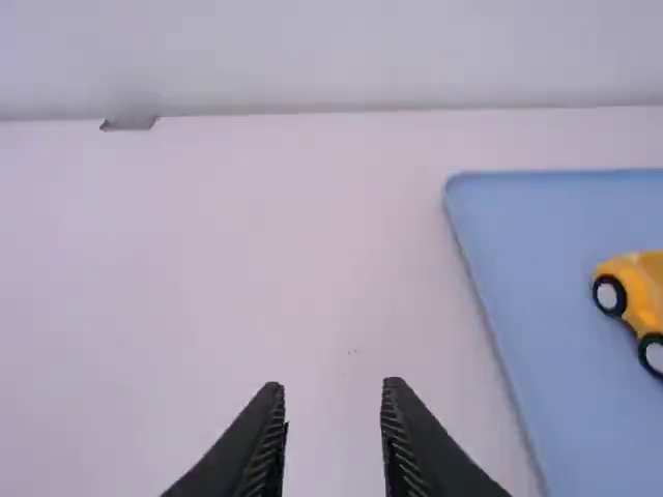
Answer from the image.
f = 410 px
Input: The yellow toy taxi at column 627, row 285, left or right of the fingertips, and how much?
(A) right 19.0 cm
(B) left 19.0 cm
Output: (A) right 19.0 cm
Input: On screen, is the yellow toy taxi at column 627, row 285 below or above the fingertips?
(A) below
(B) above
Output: (B) above
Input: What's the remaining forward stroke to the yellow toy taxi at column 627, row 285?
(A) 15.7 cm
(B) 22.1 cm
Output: (A) 15.7 cm
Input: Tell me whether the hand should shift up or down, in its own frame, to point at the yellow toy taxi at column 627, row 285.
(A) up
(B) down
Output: (B) down
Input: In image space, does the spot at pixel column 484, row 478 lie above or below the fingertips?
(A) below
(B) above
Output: (A) below
